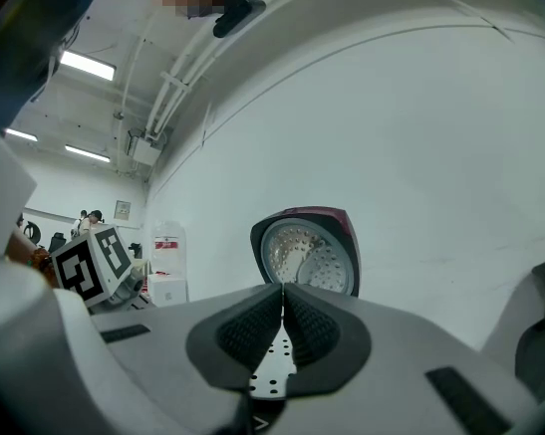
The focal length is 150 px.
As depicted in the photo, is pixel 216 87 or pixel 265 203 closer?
pixel 265 203

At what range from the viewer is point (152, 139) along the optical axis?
2.230 m

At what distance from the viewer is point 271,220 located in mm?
301

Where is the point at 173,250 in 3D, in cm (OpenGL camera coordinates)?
(-85.2, -29.1, -117.7)

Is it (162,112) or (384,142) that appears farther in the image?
(162,112)

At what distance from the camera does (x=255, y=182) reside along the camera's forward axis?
759 millimetres

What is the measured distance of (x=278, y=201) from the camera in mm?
644

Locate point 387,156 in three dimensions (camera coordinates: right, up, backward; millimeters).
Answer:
(366, 192, -382)

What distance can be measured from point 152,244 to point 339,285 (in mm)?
1448

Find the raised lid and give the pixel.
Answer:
(305, 254)

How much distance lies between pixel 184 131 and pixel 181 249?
191.3 centimetres

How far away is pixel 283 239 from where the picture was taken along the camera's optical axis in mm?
310

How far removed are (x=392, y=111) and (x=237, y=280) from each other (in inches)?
39.37

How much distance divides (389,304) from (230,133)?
4.277ft

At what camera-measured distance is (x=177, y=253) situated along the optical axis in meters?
1.196

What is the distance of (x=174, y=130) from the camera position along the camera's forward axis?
252.5 cm

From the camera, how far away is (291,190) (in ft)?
1.997

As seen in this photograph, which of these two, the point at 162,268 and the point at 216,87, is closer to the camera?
the point at 162,268
